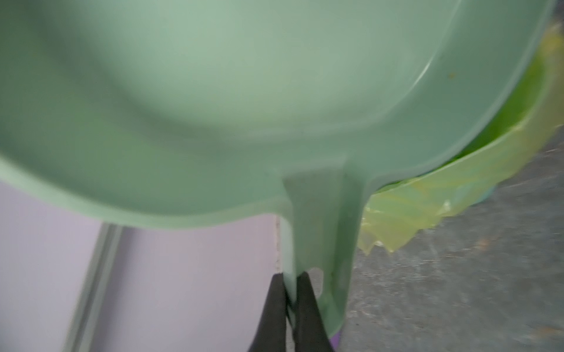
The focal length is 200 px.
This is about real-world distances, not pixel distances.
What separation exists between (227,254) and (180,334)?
0.17 metres

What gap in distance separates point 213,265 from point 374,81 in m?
0.52

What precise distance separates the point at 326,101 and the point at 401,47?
0.04m

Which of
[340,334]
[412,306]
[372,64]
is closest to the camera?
[372,64]

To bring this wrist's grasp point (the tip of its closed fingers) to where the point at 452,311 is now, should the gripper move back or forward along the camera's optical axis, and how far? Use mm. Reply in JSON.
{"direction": "forward", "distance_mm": 206}

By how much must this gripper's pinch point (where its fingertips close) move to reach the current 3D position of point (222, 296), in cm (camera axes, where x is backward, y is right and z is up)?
(-38.8, -15.2, -23.0)

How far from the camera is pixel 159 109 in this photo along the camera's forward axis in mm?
60

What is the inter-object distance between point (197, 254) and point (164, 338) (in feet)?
0.49

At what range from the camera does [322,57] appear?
0.234ft

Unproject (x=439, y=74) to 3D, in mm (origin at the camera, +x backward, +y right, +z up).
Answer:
(-88, 69, 41)

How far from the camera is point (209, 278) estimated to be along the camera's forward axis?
470 mm

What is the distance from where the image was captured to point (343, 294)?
88 millimetres

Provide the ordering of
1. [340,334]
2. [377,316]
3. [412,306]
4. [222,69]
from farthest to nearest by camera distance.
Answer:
[340,334] → [377,316] → [412,306] → [222,69]

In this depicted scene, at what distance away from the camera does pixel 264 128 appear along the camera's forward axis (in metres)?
0.08

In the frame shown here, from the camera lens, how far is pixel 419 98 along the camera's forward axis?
91 millimetres

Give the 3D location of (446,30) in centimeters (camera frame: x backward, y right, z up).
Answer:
(-8.4, 6.8, 5.7)

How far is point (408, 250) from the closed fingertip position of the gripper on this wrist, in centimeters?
35.2

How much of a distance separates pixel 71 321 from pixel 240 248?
32.1 centimetres

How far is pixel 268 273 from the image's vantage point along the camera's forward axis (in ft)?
1.93

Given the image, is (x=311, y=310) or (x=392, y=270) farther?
(x=392, y=270)

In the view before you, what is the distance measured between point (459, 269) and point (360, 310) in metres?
0.18

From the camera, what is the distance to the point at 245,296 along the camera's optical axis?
0.52 meters

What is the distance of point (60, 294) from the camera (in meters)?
0.30

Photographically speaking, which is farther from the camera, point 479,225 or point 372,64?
point 479,225

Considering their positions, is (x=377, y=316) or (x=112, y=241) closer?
(x=112, y=241)

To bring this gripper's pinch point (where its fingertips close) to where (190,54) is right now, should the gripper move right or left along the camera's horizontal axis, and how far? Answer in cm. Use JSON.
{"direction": "left", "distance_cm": 2.6}

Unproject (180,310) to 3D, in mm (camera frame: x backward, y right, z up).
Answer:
(-413, -219, -267)
